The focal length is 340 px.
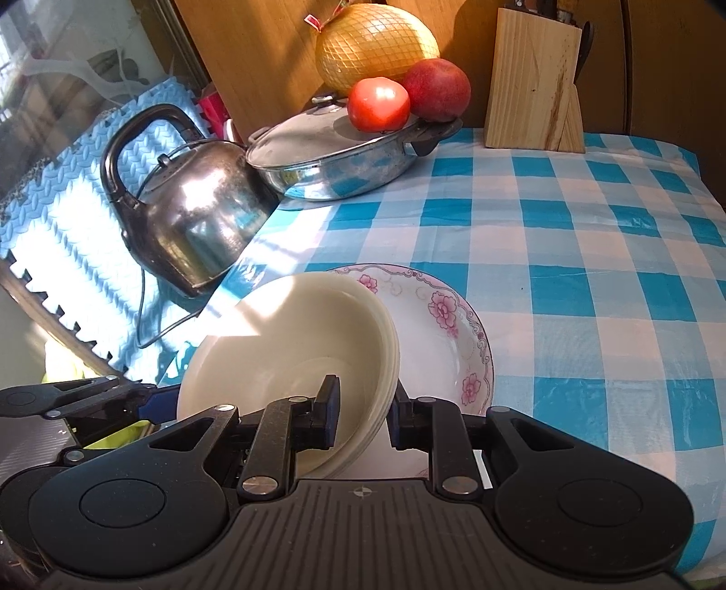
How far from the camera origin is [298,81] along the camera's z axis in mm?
506

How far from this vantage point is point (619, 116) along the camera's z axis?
0.363 m

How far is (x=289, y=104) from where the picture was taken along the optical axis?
0.551 meters

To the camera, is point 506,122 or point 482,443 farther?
point 506,122

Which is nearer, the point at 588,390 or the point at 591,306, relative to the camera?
the point at 588,390

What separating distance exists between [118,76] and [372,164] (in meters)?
0.671

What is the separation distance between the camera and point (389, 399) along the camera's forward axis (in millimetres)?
109

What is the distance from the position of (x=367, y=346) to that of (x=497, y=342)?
0.447ft

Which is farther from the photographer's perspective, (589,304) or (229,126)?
(229,126)

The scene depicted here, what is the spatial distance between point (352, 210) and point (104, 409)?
348 millimetres

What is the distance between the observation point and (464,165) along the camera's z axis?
16.29 inches

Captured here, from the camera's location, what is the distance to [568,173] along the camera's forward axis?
35.2 centimetres

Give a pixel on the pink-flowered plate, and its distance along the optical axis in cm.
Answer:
(445, 331), 20.2 cm

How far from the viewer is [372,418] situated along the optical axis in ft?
0.349

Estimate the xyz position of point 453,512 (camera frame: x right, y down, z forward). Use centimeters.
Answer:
(1.5, 3.5, 4.8)

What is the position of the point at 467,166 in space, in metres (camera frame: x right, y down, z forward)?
(0.140, -0.188, 0.409)

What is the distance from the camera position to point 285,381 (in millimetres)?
169

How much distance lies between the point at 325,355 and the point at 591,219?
0.311 metres
